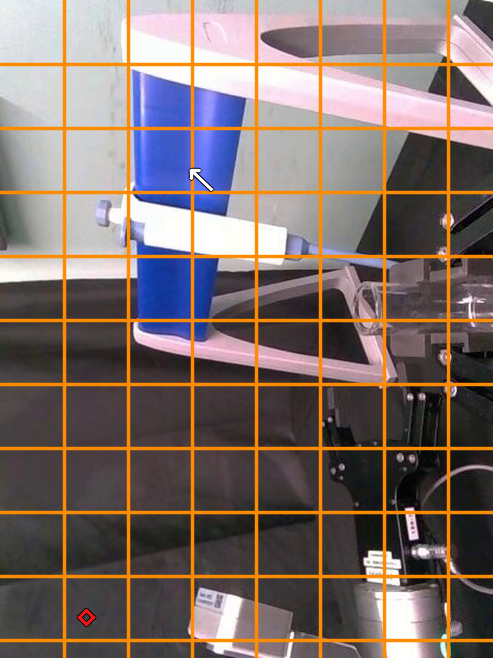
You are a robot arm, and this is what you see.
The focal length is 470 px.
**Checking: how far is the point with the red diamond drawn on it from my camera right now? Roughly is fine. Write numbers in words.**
twenty-three inches

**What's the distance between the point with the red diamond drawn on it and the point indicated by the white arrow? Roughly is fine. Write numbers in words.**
twenty-three inches

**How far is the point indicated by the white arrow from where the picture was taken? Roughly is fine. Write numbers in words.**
thirteen inches

